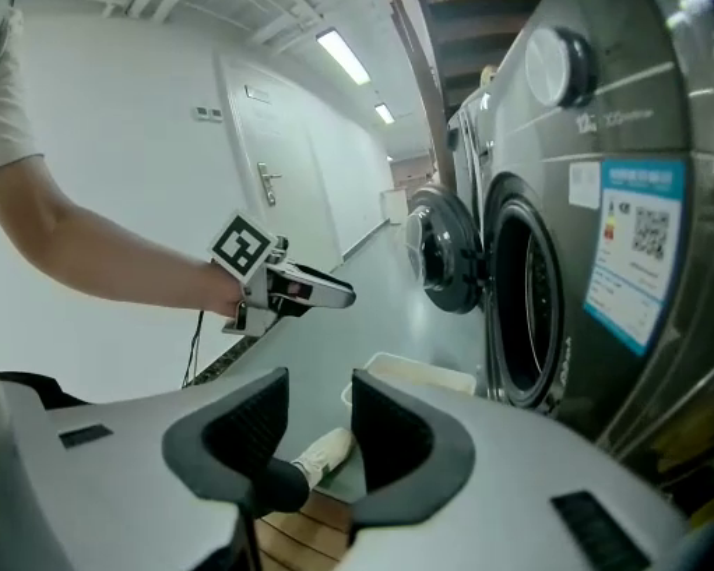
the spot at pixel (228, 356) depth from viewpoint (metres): 1.07
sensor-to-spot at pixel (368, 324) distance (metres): 1.29
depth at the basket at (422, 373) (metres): 0.73
